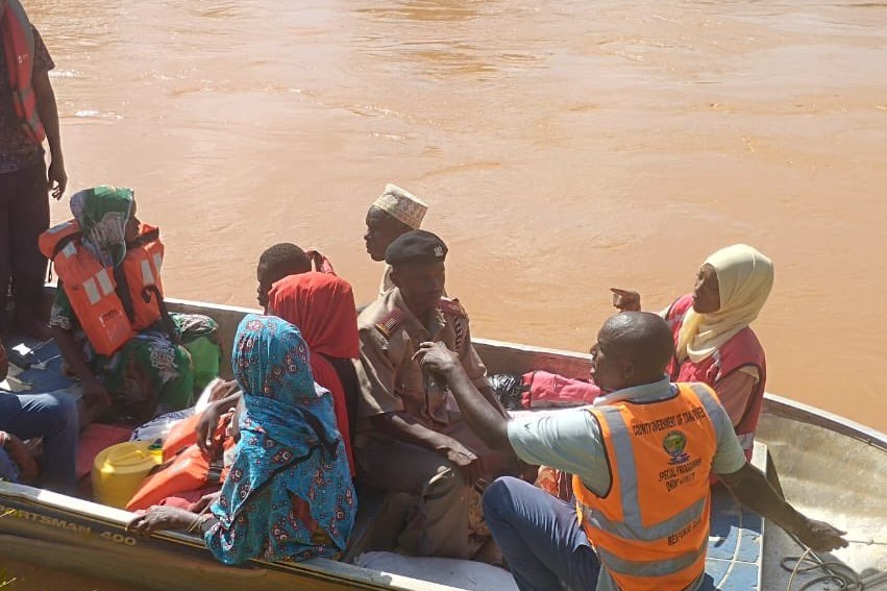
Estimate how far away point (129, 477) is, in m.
4.39
